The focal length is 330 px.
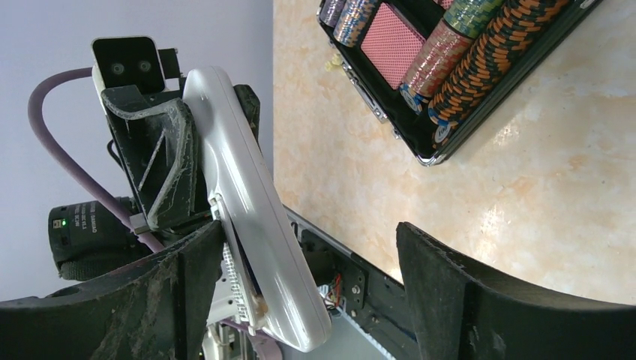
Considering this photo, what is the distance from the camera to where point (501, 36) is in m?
0.261

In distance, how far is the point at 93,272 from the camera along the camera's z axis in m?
0.242

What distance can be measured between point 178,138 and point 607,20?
308 millimetres

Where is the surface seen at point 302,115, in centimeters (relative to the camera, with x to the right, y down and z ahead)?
(-3.0, -12.9, 62.6)

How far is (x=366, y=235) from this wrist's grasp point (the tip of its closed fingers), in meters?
0.373

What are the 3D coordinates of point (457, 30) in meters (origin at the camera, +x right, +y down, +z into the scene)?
(0.125, -0.137, 0.290)

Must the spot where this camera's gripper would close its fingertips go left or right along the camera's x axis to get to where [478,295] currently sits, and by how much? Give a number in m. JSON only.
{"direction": "right", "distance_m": 0.041}

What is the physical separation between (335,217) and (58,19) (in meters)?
0.577

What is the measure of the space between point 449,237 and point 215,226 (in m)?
0.315

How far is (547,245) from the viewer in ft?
0.947

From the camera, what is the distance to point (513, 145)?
0.997ft

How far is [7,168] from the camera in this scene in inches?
21.77

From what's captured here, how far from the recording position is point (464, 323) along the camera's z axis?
82 mm

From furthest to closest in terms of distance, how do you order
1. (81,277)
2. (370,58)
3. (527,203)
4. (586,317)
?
(370,58)
(527,203)
(81,277)
(586,317)

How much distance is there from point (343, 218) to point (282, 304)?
0.425 meters

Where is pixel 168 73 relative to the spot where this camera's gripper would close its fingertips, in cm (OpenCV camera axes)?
(-11.4, -10.6, 10.5)

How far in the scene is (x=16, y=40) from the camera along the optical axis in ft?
1.708

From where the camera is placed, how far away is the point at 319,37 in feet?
1.802

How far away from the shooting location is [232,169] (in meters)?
0.135

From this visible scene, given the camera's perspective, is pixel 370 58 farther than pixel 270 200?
Yes

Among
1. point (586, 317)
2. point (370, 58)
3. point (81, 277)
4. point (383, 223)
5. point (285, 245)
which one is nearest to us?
point (586, 317)

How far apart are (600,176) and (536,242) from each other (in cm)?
7.8

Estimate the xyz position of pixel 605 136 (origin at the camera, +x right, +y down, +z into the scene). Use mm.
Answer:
(220, -35, 246)

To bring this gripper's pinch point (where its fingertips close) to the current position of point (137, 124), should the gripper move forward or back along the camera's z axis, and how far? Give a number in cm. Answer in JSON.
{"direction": "forward", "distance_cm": 3.9}

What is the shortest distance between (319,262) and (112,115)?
42.9 cm

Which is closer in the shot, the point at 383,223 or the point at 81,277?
the point at 81,277
